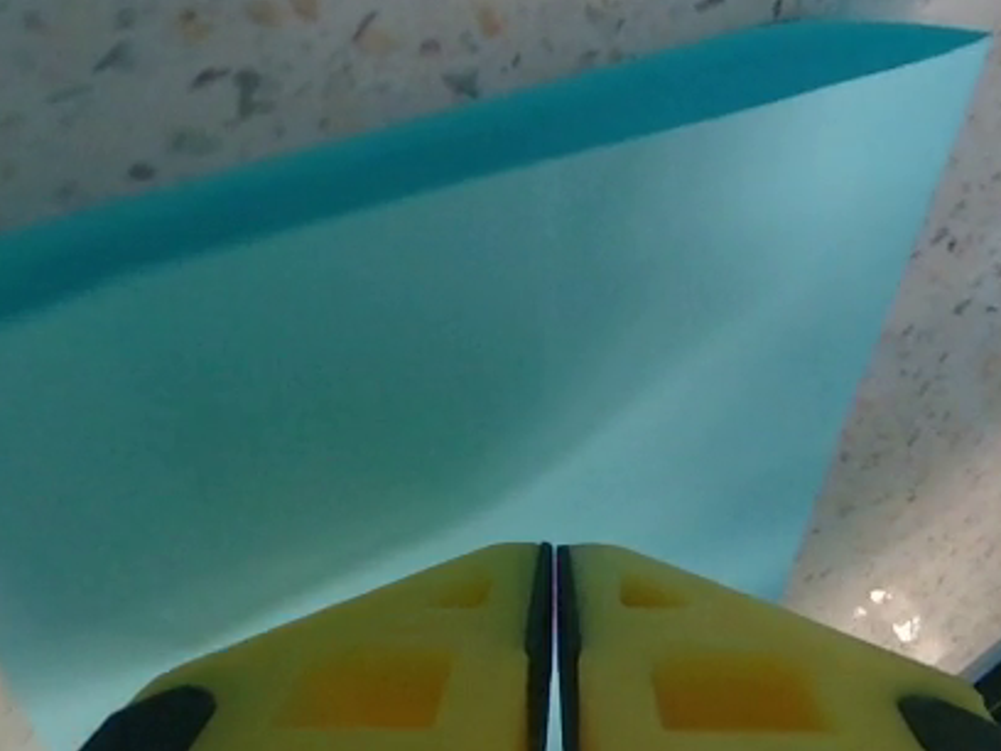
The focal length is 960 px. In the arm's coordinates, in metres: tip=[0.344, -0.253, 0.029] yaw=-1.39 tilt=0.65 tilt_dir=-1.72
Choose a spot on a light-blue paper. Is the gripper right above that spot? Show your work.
Light-blue paper: at (572, 312)
Going straight down, the gripper lands at: (498, 518)
Gap right in the image ≈ 0.009 m
Gap up in the image ≈ 0.026 m
Image right, in the arm's axes = (cos(yaw), sin(yaw)) = (cos(-1.39), sin(-1.39)) = (0.180, -0.984)
Image up, in the arm's axes = (-sin(yaw), cos(yaw)) = (0.984, 0.180)
Move = gap right × image right + gap up × image up = 0.009 × (0.180, -0.984) + 0.026 × (0.984, 0.180) = (0.027, -0.004) m
Goal = tip + move = (0.344, -0.253) + (0.027, -0.004) = (0.371, -0.257) m
Length of the move = √(0.027² + (-0.004)²) = 0.027 m
Lined up (within 0.02 m)? 0.027 ≥ 0.02, so no
